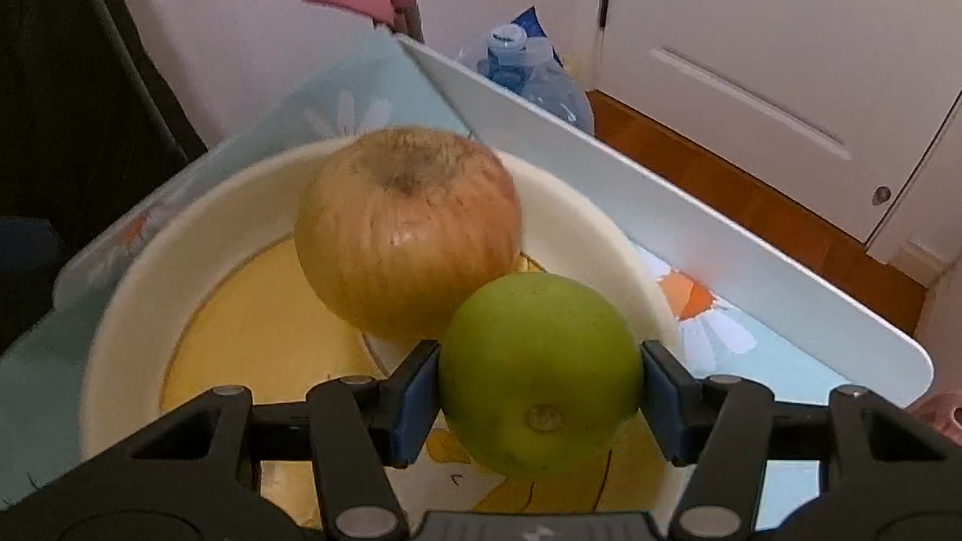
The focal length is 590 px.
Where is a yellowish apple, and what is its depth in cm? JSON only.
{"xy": [406, 230], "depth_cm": 15.9}
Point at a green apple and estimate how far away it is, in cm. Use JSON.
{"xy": [540, 374], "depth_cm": 11.4}
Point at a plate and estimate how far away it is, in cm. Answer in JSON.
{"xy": [135, 297], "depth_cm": 17.8}
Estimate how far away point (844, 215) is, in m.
1.172
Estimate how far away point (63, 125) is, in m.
0.384
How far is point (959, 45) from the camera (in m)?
0.771
